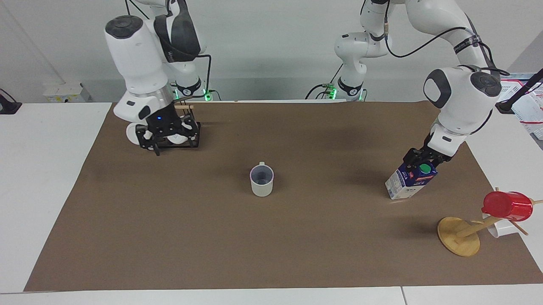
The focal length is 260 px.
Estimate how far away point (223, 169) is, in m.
1.03
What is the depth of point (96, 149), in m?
1.07
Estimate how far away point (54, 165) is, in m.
1.02
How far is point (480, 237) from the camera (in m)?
0.88
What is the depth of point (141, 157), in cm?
104.9
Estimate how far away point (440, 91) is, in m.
0.66
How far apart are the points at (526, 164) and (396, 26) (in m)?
1.03
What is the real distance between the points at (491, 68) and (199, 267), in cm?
98.7
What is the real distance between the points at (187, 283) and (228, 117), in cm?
69.0
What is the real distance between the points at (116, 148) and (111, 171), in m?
0.11
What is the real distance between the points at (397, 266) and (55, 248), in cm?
109.3
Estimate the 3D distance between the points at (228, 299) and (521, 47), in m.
2.39
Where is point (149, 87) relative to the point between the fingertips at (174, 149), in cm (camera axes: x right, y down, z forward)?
1.8, -12.7, -19.1
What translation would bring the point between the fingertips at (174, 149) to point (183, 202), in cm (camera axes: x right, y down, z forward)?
-4.5, 18.9, 20.2
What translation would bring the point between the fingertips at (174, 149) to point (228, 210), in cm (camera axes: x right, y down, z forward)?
11.8, 21.5, 19.0
